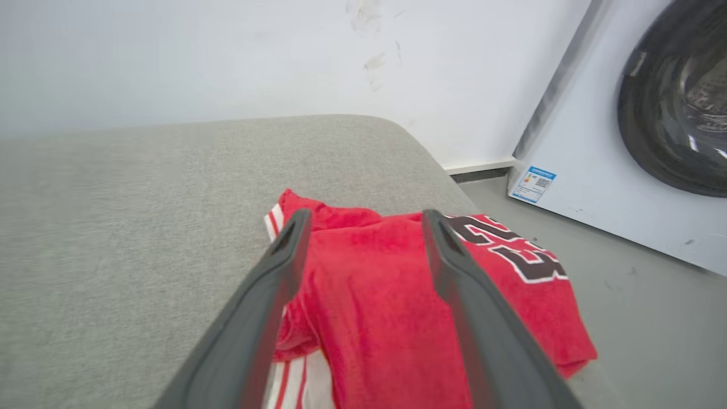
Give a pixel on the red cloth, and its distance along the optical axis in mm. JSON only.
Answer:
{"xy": [368, 295], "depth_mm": 157}

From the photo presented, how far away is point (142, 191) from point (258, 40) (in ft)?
1.167

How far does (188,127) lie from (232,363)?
363 millimetres

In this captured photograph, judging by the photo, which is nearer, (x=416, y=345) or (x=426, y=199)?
(x=416, y=345)

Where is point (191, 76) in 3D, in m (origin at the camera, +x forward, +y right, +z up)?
(0.478, -0.298, 0.217)

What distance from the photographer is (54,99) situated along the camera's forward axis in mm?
430

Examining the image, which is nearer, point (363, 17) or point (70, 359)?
point (70, 359)

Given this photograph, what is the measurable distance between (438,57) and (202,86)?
0.472m

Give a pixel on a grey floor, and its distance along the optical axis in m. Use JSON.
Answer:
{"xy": [654, 318], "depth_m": 0.606}

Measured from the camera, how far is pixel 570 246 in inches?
29.79

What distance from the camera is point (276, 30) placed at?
0.472m

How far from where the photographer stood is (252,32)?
0.463m

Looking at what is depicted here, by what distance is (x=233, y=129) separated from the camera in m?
0.351

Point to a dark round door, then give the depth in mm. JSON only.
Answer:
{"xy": [669, 95], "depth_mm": 522}

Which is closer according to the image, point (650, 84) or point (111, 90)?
point (111, 90)

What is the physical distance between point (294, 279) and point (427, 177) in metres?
0.266

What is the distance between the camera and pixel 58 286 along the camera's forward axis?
0.169m

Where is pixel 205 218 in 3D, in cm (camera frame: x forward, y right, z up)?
(22.6, -12.8, -1.4)

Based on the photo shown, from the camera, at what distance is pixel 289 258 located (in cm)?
8.2

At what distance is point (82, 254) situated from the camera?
0.614 ft
